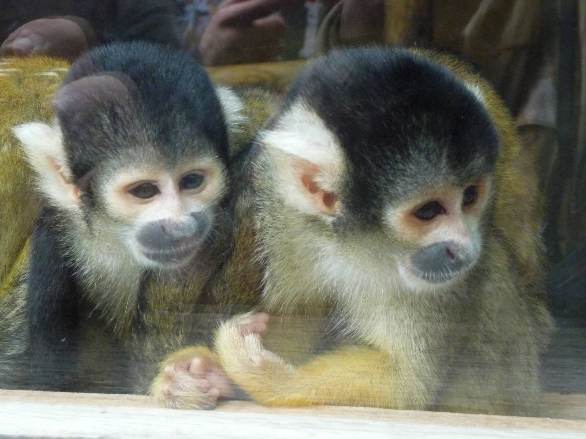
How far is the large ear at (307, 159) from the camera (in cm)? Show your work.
Edges: (292, 105), (335, 216)
Physical size ≈ 4.2 cm
Size in pixels = sqrt((335 - 292)^2 + (216 - 105)^2) = 119 px
Focal length ≈ 1300 px
Depth = focal length * physical size / size in pixels = 1300 * 4.2 / 119 = 45.9 cm
